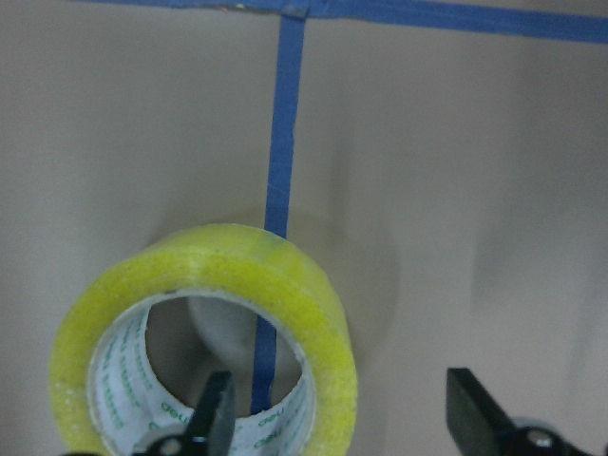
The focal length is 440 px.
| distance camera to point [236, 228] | 7 in |
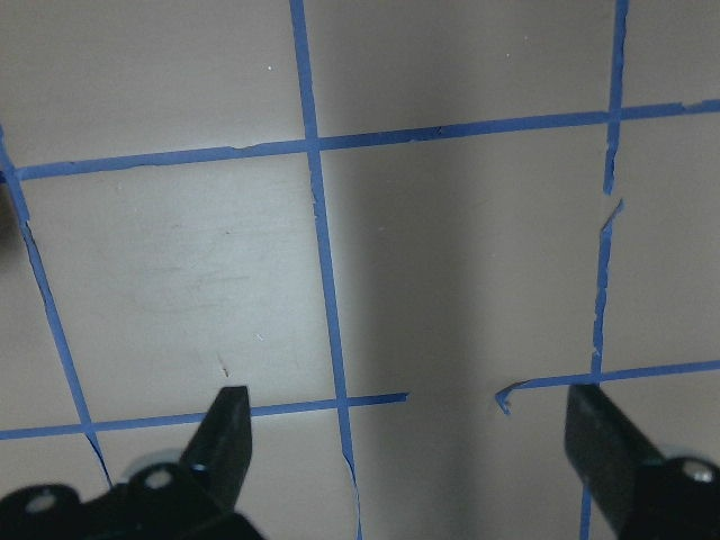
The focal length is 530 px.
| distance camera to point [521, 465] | 21 in |
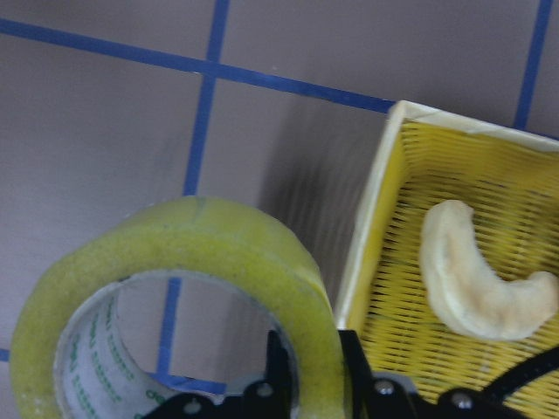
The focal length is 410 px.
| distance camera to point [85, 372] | 6 in |
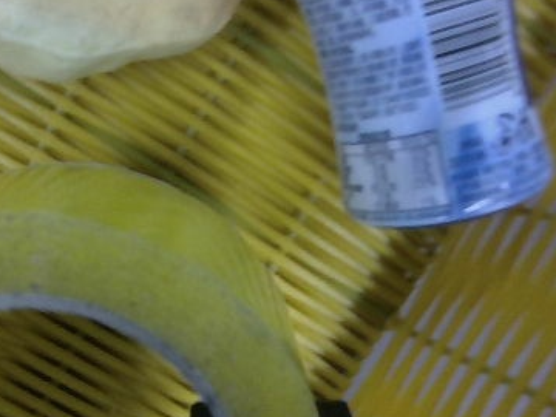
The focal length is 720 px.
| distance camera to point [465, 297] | 8 in |
